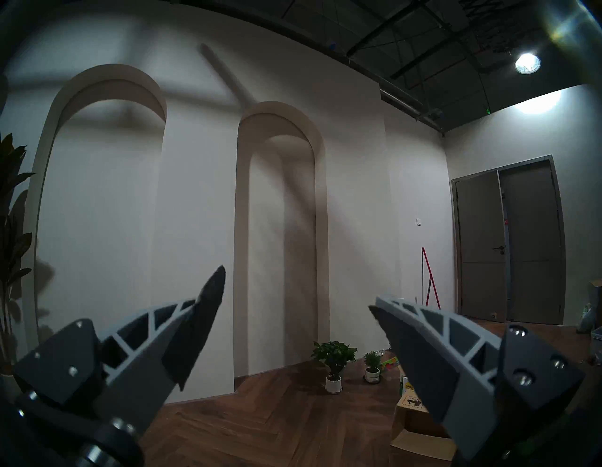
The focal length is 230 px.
Checking: how far is the point at 329,226 from my camera right now? Reply in plain English.
The camera is separated from the point at 329,226 by 197 centimeters.
Tell me the distance from the viewpoint to the point at 318,199. Reply in plain English.
In camera coordinates, the point at 318,199 has a depth of 210 centimeters.
Give an estimate of the distance between the point at 365,148 and the point at 321,196. Reply in plain English.
The real-world distance between the point at 365,148 and the point at 321,196 is approximately 77 centimeters.
Report the point-to-point distance between the point at 318,199 and the point at 329,226. Reply in plain English.
The straight-line distance between the point at 318,199 and the point at 329,226 is 30 centimeters.
What's the z-distance of the point at 318,295 from the camera? Reply in plain English.
From where the picture was taken, the point at 318,295 is about 202 centimeters away.
